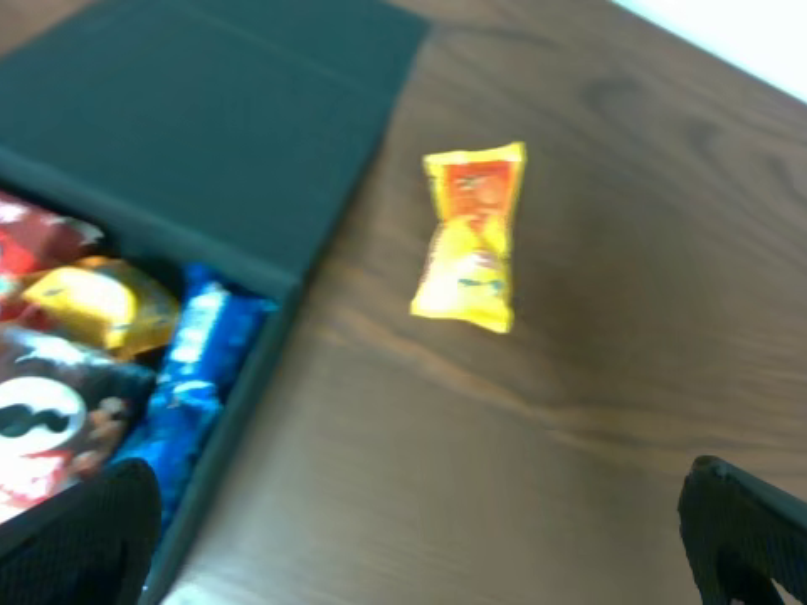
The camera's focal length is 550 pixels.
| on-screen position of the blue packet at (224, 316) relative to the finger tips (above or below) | Above |
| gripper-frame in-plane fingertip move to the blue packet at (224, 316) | Left by 4.1 inches / down by 2.4 inches |
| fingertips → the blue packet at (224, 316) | 9.1 inches |
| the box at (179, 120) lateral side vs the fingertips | Left |
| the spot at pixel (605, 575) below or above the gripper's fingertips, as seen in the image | Below |
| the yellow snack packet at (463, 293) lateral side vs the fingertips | Right |
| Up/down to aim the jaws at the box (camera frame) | Up |
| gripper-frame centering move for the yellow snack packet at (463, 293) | Right by 1.2 inches / down by 2.8 inches |
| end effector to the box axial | 9.9 inches |
